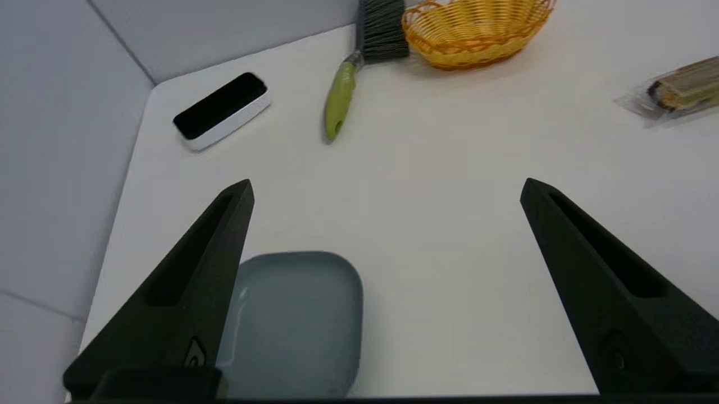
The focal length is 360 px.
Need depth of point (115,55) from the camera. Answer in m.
0.504 m
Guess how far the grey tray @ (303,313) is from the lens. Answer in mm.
304 mm
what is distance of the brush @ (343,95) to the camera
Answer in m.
0.429 m
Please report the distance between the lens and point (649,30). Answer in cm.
42.3 cm
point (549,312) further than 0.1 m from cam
Yes
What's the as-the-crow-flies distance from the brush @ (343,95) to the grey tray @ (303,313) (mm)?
257 mm
